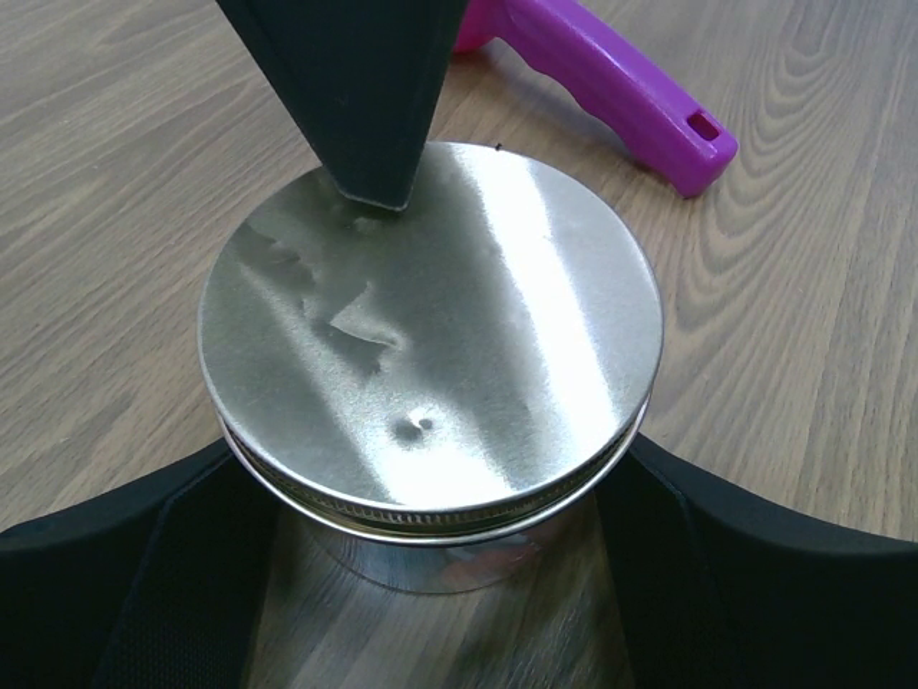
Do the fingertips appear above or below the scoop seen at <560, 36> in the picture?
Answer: below
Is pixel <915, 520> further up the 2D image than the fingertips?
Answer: no
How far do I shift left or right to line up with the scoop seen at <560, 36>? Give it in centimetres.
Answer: 4.4 cm to the right
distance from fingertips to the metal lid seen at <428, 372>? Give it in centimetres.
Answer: 6.1 cm
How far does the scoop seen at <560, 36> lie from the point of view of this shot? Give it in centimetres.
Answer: 21.5 cm
